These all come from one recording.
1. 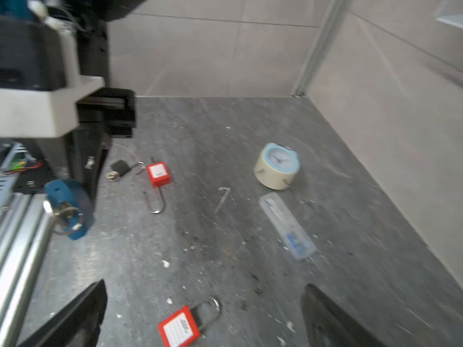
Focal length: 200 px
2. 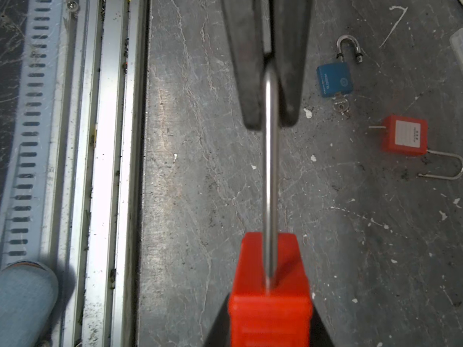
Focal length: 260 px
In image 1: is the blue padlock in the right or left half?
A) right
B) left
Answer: B
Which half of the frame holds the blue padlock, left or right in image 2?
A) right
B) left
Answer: A
